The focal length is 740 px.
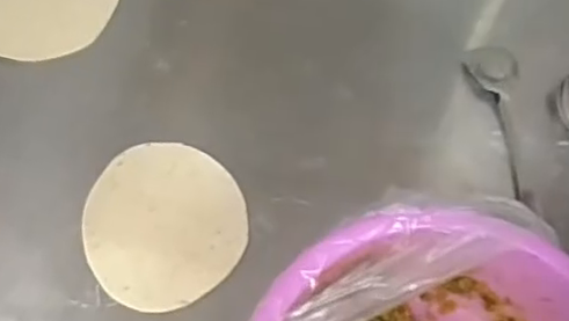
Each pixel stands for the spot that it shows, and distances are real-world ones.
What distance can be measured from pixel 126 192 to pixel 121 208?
14mm

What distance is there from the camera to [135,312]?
1.895ft

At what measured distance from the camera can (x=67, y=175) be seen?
0.616 meters

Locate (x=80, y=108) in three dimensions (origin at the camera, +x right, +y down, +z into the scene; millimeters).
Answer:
(-182, -46, 636)

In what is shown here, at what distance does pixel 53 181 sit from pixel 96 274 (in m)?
0.092

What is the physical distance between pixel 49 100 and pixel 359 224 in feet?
0.983

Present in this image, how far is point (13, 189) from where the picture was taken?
0.608m

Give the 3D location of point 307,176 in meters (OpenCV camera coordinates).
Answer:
(0.018, 0.013, 0.624)

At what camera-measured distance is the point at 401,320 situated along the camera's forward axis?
0.572 metres

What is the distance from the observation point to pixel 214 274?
1.955ft

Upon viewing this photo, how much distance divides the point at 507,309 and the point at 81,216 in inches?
13.56

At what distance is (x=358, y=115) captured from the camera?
65.8cm

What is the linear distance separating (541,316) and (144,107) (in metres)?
0.364

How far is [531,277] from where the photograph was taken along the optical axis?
1.810ft

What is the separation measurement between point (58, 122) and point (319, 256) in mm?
272

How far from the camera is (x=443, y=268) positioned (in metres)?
0.514

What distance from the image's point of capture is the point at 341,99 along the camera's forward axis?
0.671 m

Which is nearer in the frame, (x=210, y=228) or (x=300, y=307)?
(x=300, y=307)

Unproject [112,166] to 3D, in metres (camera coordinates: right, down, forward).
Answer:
(-0.146, 0.005, 0.610)
